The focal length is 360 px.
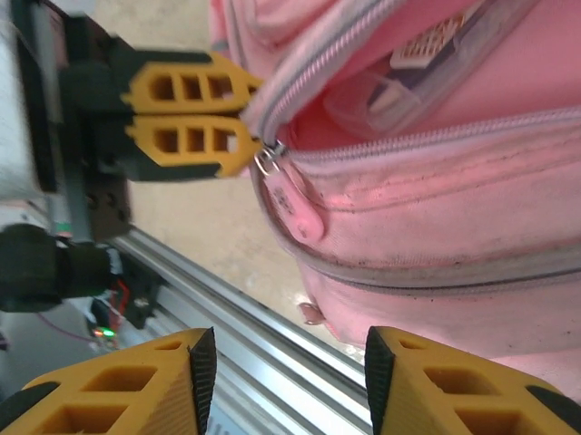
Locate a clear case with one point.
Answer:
(427, 63)

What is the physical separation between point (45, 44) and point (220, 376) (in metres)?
0.32

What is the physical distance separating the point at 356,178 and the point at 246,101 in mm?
65

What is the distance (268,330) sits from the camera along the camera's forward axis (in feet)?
1.08

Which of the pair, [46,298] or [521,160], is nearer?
[521,160]

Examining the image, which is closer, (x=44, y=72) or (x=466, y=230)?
(x=466, y=230)

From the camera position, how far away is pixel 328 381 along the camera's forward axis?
0.29 meters

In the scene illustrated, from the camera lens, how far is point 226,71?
15.4 centimetres

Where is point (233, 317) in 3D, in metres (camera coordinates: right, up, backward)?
(-0.054, -0.101, -0.354)

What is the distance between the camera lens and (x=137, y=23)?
50.0cm

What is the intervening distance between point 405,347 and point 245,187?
0.961ft

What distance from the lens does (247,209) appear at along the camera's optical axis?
1.164ft

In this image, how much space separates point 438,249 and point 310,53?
7.4 centimetres

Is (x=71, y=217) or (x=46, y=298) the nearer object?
(x=71, y=217)

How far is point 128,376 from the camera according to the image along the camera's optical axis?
2.84 inches

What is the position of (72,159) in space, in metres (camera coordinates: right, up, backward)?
(-0.086, 0.022, -0.140)

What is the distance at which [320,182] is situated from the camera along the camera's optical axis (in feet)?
0.42

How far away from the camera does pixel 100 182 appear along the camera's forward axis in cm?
15.0
